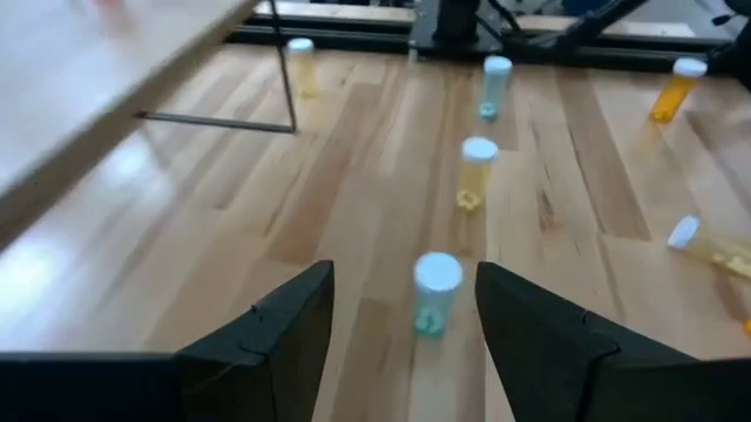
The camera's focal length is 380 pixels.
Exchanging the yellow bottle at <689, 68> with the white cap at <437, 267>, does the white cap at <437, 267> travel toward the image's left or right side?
right
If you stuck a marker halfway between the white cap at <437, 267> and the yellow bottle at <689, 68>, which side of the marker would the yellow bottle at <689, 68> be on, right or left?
right
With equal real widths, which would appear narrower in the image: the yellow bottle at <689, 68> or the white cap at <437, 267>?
the yellow bottle
